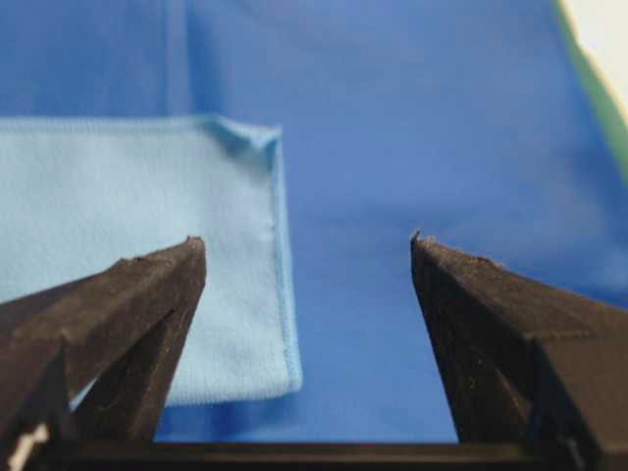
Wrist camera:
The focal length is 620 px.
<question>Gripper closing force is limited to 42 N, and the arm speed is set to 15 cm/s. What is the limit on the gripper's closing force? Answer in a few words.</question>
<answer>42 N</answer>
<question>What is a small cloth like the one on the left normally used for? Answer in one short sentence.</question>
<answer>It is normally used for wiping or drying things.</answer>
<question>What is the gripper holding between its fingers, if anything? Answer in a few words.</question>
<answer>Nothing visible between them</answer>
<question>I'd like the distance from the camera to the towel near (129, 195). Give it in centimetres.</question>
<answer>29.4 cm</answer>
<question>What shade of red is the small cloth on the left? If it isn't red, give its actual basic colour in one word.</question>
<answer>Blue</answer>
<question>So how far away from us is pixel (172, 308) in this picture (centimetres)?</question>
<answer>14.0 cm</answer>
